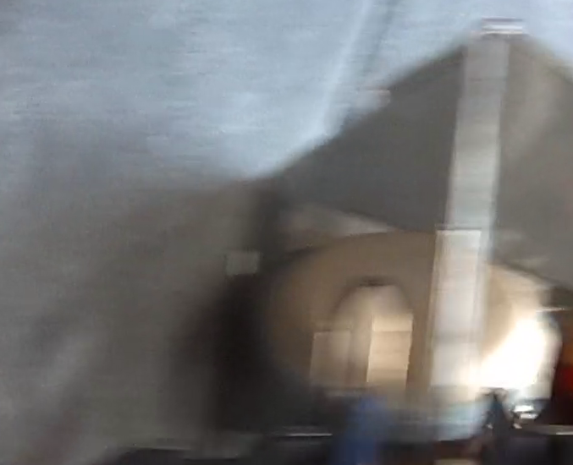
Please determine how far apart pixel 3,132 and pixel 142,348 are.
1) 10 cm 2) 14 cm
-> 1) 10 cm
Give the range difference of pixel 411,14 relative to pixel 24,434.
1) 6 cm 2) 12 cm
-> 2) 12 cm
distance from camera to pixel 111,341?
1) 34 cm 2) 16 cm 3) 23 cm 4) 50 cm
-> 3) 23 cm
camera to pixel 229,93 distance pls
1) 17 cm 2) 27 cm
-> 2) 27 cm
Along the viewing direction, how far away is pixel 173,84?
1) 36 cm 2) 25 cm 3) 18 cm 4) 13 cm
-> 2) 25 cm
Distance of pixel 411,14 relative to pixel 24,434?
1) 27 cm 2) 45 cm 3) 17 cm 4) 73 cm
-> 1) 27 cm
